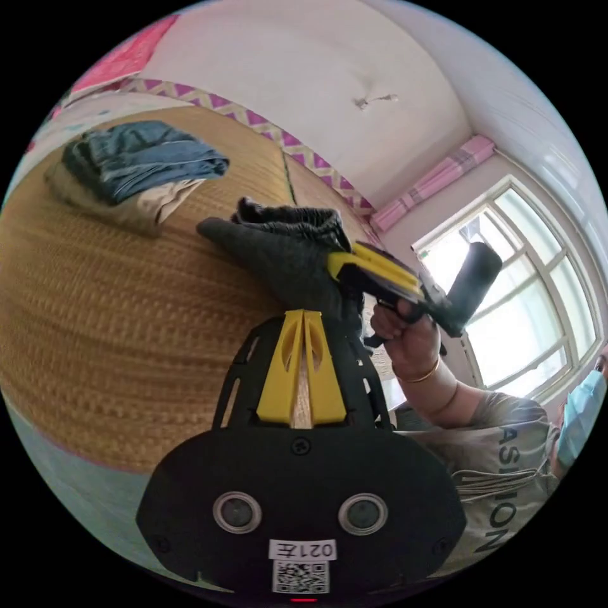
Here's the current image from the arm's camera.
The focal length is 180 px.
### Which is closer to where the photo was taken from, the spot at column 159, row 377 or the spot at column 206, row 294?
the spot at column 159, row 377

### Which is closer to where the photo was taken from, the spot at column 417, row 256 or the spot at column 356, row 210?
the spot at column 417, row 256

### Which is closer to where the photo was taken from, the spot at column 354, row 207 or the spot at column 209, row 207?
the spot at column 209, row 207

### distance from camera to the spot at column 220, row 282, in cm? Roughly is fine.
around 39 centimeters

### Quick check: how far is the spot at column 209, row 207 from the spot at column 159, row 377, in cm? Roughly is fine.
around 51 centimeters

